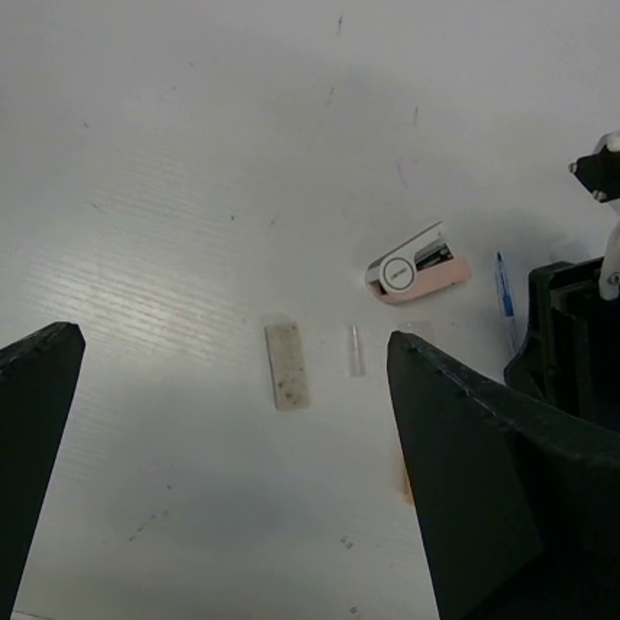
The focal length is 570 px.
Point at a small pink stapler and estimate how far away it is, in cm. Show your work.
Position in the image: (422, 265)
Edge pixels: (400, 246), (429, 293)
Span in the image = sqrt((429 - 400)^2 + (293 - 246)^2) = 55 px
Real span ≈ 3.6 cm
Distance from the camera = focal length * real span / span in the image = 570 * 3.6 / 55 = 37.3 cm
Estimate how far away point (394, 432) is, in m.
0.373
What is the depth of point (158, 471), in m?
0.350
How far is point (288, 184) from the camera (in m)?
0.390
